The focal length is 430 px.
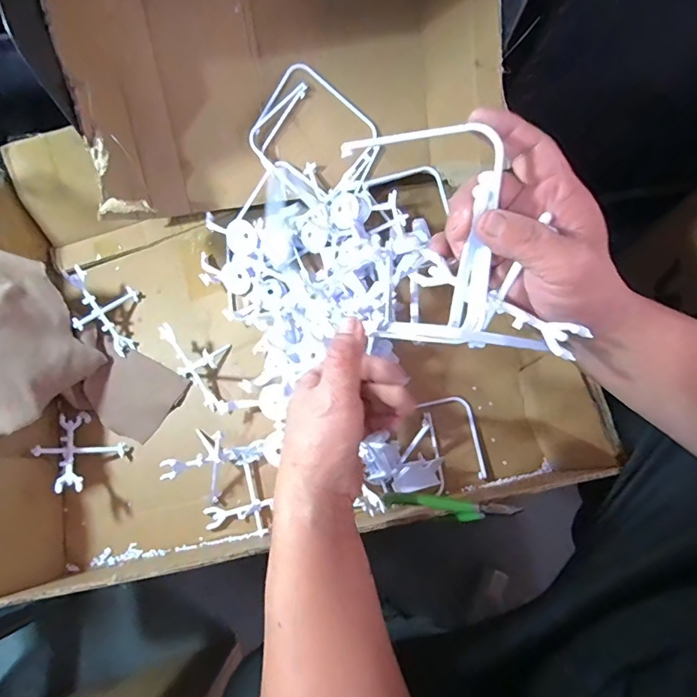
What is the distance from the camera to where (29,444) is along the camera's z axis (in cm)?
45.9

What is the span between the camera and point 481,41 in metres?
0.444

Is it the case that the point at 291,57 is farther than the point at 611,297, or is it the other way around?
the point at 291,57

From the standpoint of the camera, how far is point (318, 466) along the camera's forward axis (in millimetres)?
259

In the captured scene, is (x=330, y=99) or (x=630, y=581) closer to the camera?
(x=630, y=581)

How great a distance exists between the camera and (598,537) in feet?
1.196

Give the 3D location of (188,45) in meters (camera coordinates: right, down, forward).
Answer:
(-0.187, -0.353, 0.501)

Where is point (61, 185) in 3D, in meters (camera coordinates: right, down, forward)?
(-0.352, -0.199, 0.528)

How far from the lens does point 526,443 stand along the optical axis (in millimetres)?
525

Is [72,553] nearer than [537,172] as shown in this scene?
No

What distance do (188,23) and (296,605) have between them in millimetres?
598

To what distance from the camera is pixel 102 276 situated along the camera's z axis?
56.6 cm

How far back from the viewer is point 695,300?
2.532 feet

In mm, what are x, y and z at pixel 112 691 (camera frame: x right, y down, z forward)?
(-334, 485, 609)

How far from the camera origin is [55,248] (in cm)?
56.4

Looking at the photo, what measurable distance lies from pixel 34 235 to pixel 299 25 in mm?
417

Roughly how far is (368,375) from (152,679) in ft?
2.116

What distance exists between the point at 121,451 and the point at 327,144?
45.1 centimetres

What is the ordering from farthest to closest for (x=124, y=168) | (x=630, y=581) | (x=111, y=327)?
1. (x=111, y=327)
2. (x=124, y=168)
3. (x=630, y=581)

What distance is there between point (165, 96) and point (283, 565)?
51.8cm

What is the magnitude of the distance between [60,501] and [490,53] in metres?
0.669

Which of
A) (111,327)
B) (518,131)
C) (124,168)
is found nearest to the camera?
(518,131)

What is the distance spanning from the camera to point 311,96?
21.02 inches
